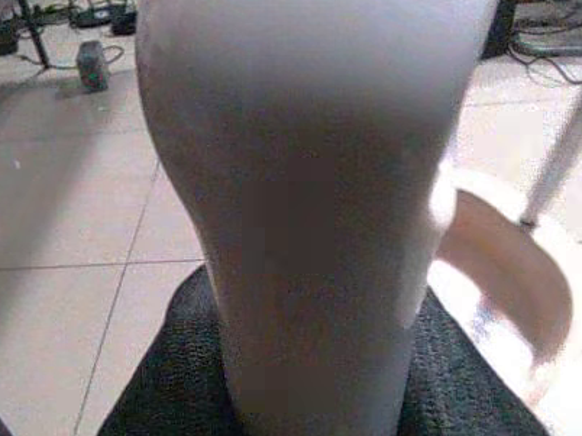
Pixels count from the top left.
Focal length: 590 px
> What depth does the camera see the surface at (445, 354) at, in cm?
6.4
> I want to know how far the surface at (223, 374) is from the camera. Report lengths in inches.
2.4
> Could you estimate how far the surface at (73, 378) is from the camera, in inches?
36.2
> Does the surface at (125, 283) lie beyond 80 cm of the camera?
yes
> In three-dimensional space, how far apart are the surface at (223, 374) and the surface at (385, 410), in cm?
1.7
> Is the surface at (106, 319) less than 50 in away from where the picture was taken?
yes
